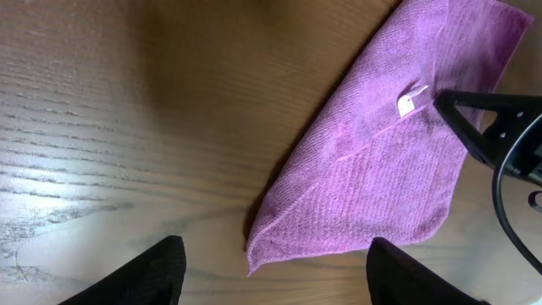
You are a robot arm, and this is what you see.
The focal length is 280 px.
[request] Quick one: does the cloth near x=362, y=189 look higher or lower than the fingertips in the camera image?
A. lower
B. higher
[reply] B.
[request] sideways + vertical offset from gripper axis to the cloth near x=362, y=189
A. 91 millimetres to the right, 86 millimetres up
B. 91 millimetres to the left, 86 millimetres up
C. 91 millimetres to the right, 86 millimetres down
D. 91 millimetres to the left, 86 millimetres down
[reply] C.
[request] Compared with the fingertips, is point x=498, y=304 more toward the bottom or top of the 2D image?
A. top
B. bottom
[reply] B.
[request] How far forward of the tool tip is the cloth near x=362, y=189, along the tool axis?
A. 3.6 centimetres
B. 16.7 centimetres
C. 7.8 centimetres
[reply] B.
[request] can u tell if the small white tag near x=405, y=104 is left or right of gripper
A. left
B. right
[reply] B.
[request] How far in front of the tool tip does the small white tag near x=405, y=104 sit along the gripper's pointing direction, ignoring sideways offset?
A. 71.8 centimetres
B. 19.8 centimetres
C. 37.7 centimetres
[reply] B.
